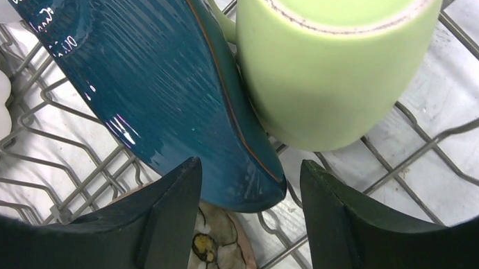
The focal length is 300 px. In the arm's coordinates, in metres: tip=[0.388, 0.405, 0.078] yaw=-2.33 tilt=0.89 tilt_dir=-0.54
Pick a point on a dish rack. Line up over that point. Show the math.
Dish rack: pixel (451, 161)
Where the gripper would land: (249, 166)
Error right in the picture ≈ 0.110 m
Error up in the picture ≈ -0.001 m
Picture right, in the arm's axes = (cos(yaw), sin(yaw)) = (cos(-2.33), sin(-2.33)) = (-0.688, -0.725)
Picture up, in the arm's axes = (-sin(yaw), cos(yaw)) = (0.725, -0.688)
Move = error right * picture right + error up * picture up = 0.110 * (-0.688, -0.725) + (-0.001) * (0.725, -0.688) = (-0.076, -0.079) m
New position = tip + move = (0.388, 0.405) + (-0.076, -0.079) = (0.312, 0.326) m
Length of the move = sqrt((-0.076)^2 + (-0.079)^2) = 0.110 m
Already lined up (within 0.02 m)? 0.110 >= 0.02, so no
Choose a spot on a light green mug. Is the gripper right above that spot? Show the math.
Light green mug: pixel (330, 30)
Where the gripper would land: (249, 166)
Error right in the picture ≈ 0.040 m
Error up in the picture ≈ 0.049 m
Picture right, in the arm's axes = (cos(yaw), sin(yaw)) = (cos(-2.33), sin(-2.33)) = (-0.688, -0.725)
Picture up, in the arm's axes = (-sin(yaw), cos(yaw)) = (0.725, -0.688)
Move = error right * picture right + error up * picture up = 0.040 * (-0.688, -0.725) + 0.049 * (0.725, -0.688) = (0.008, -0.063) m
New position = tip + move = (0.388, 0.405) + (0.008, -0.063) = (0.396, 0.342) m
Length of the move = sqrt(0.008^2 + (-0.063)^2) = 0.064 m
Lined up (within 0.02 m)? 0.064 >= 0.02, so no
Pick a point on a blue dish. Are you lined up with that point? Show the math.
Blue dish: pixel (120, 18)
Where the gripper would land: (249, 166)
Error right in the picture ≈ -0.061 m
Error up in the picture ≈ 0.073 m
Picture right, in the arm's axes = (cos(yaw), sin(yaw)) = (cos(-2.33), sin(-2.33)) = (-0.688, -0.725)
Picture up, in the arm's axes = (-sin(yaw), cos(yaw)) = (0.725, -0.688)
Move = error right * picture right + error up * picture up = -0.061 * (-0.688, -0.725) + 0.073 * (0.725, -0.688) = (0.095, -0.006) m
New position = tip + move = (0.388, 0.405) + (0.095, -0.006) = (0.483, 0.399) m
Length of the move = sqrt(0.095^2 + (-0.006)^2) = 0.095 m
Lined up (within 0.02 m)? 0.095 >= 0.02, so no
